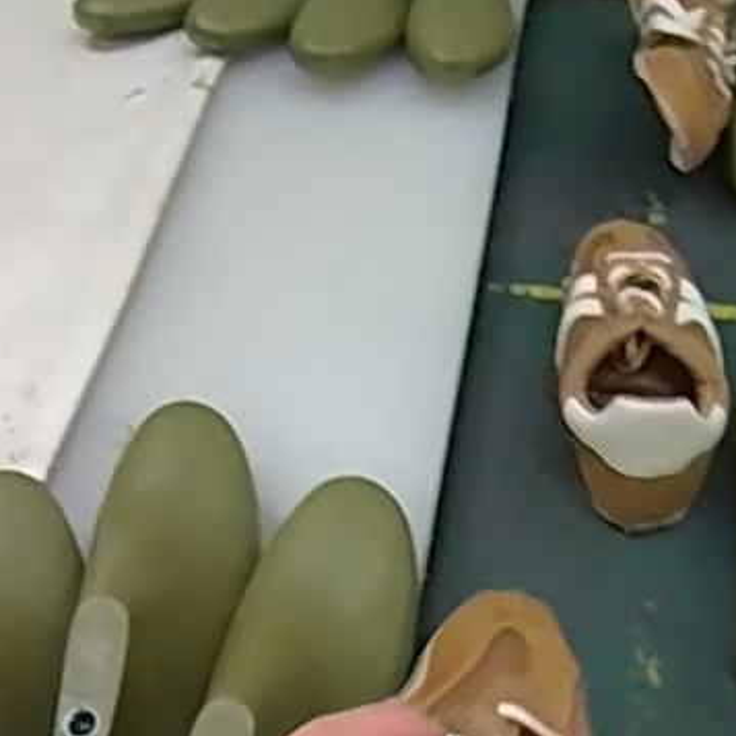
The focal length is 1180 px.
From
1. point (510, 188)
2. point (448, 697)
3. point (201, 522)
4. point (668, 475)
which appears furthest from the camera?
point (510, 188)

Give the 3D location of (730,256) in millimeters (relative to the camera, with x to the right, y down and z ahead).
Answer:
(266, -81, 899)

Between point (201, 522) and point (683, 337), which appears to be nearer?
point (201, 522)

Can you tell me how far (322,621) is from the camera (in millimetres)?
597

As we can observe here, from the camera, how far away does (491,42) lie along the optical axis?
0.980 metres

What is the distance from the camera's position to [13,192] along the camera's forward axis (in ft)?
2.904

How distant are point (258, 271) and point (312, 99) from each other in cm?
21.7

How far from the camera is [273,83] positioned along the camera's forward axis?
38.30 inches

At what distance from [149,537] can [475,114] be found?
19.98 inches

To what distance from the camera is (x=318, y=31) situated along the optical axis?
3.342 feet

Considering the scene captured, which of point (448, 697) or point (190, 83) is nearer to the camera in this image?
point (448, 697)

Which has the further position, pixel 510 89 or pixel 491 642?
pixel 510 89

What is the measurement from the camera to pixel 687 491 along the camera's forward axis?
0.726 metres

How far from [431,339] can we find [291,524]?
0.741ft

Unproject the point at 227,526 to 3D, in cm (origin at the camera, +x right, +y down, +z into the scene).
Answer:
(-7.4, 8.4, 61.9)

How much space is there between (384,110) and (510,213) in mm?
138

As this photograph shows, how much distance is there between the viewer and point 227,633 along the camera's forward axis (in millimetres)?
580

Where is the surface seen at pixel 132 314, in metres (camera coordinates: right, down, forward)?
(-0.157, -0.036, 0.784)

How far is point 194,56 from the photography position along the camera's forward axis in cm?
100.9

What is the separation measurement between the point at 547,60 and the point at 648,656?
0.613 metres

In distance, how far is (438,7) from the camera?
3.231 feet

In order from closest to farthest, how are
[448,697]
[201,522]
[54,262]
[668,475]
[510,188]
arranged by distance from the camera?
1. [448,697]
2. [201,522]
3. [668,475]
4. [54,262]
5. [510,188]

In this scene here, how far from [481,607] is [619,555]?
10.76 inches
